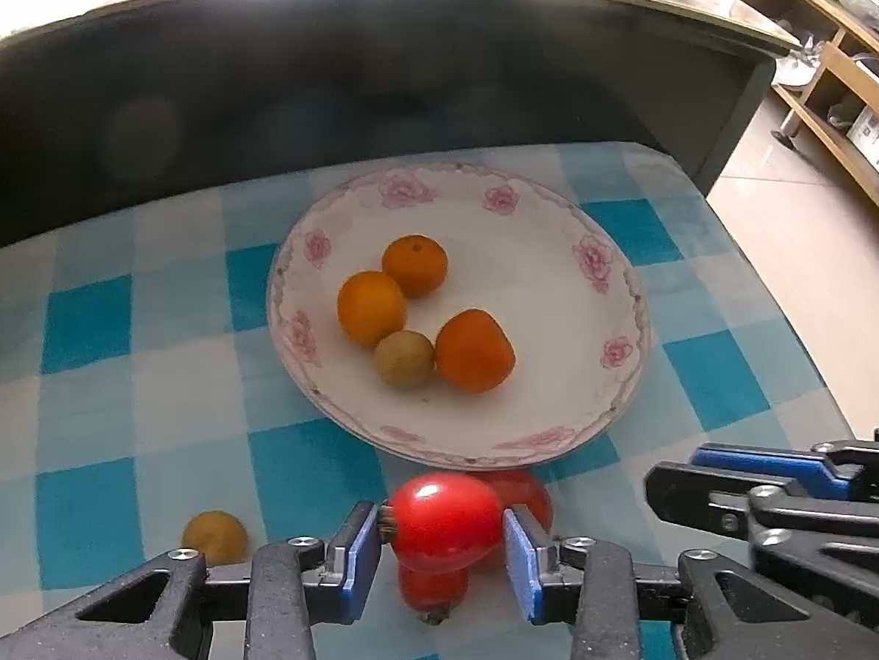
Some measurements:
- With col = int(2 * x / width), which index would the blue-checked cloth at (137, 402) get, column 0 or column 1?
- Column 0.
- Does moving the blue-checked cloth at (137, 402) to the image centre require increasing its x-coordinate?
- Yes.
